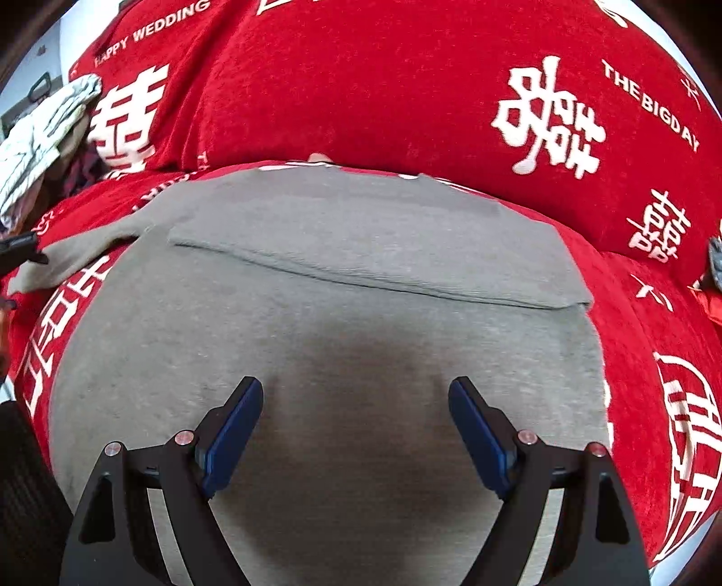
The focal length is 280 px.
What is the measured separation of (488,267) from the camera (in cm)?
19.9

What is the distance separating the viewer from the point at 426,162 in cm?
35.0

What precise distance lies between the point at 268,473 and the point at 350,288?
12.0 cm

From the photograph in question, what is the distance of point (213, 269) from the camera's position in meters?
0.188

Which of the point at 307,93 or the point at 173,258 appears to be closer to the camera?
the point at 173,258

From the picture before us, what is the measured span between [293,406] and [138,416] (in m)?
0.096

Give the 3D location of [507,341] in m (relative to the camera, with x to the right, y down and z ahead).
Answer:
(0.096, 0.021, 0.154)

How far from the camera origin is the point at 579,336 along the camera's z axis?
5.88 inches

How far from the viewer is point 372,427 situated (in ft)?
0.398

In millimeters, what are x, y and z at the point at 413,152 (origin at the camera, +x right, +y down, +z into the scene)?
(83, -220, 342)

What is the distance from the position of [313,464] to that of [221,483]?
0.053 m

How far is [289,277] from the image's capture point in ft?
0.606

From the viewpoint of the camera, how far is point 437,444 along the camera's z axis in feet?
0.378

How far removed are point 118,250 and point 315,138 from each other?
31.1cm

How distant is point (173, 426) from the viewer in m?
0.114

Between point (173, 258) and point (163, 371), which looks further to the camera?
point (173, 258)

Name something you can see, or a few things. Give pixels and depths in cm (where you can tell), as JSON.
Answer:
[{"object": "grey sweater", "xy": [342, 325], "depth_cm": 15.9}, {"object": "red sofa cover", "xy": [361, 90], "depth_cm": 28.9}, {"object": "neat band", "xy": [384, 252]}]

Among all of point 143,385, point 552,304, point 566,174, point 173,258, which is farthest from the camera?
point 566,174
